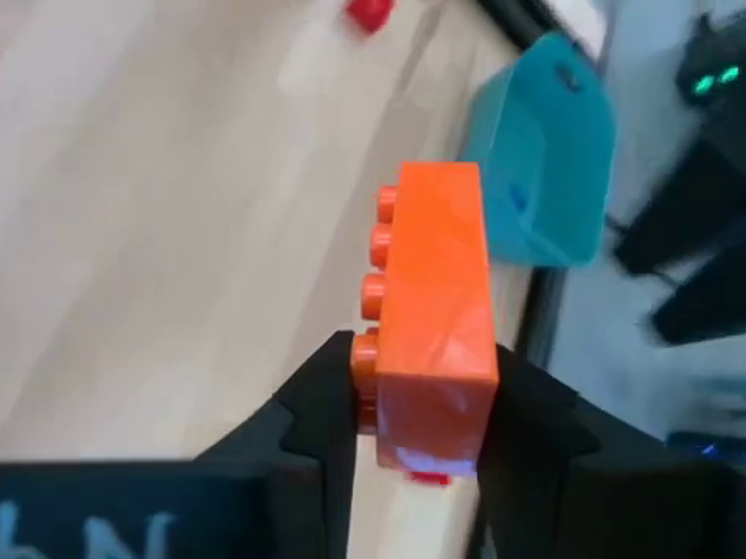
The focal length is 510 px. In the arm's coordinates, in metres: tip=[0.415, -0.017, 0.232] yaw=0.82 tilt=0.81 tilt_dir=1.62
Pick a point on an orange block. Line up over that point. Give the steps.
Orange block: pixel (434, 317)
Going straight down, the gripper lands at: (127, 368)
Error right in the image ≈ -0.012 m (measured in the arm's xy plane; from this camera angle, the point appears right of the landing spot)
Error up in the image ≈ 0.008 m
Image right, in the arm's axes = (cos(yaw), sin(yaw)) = (cos(0.82), sin(0.82)) = (0.682, 0.731)
Image up, in the arm's axes = (-sin(yaw), cos(yaw)) = (-0.731, 0.682)
Move = error right * image right + error up * image up = -0.012 * (0.682, 0.731) + 0.008 * (-0.731, 0.682) = (-0.014, -0.003) m
New position = tip + move = (0.415, -0.017) + (-0.014, -0.003) = (0.401, -0.020) m
Length of the move = sqrt((-0.014)^2 + (-0.003)^2) = 0.014 m
Lined up before moving (within 0.02 m)? 0.014 < 0.02, so yes
